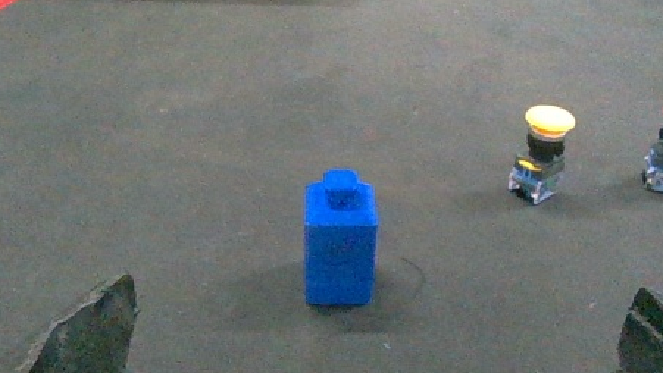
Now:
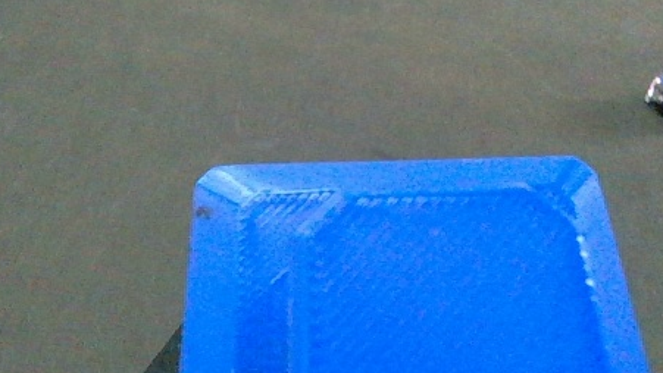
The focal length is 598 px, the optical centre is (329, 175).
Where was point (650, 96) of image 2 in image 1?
[511, 185]
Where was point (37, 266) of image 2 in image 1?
hidden
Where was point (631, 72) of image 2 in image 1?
[501, 173]
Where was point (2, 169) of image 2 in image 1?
[56, 258]
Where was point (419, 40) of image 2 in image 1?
[350, 163]
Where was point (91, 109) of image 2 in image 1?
[117, 218]
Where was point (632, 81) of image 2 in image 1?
[502, 178]
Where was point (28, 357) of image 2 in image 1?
hidden
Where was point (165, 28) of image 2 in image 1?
[166, 166]
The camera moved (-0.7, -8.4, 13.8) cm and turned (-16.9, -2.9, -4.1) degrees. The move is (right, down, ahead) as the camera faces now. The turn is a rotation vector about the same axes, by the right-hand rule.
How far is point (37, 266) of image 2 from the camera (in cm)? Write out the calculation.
Same point in image 1: hidden, so can't triangulate
Depth ~ 28.5 cm
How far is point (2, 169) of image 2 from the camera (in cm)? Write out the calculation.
Same point in image 1: (56, 258)
Lens distortion: small
Corrected for the turn = (56, 258) rotated by (16.9, 2.9, 4.1) degrees = (91, 62)
Parallax in y = 62 - 169 = -107 px
Pixels from centre = 62 - 175 = -113 px
Depth = (focal length * move down - pixels from centre * move ahead) / parallax = (598 * (-8.4) - (-113) * 13.8) / (-107) = (-5023.2 - (-1559.4)) / (-107) = -3463.8 / (-107) = 32.4 cm
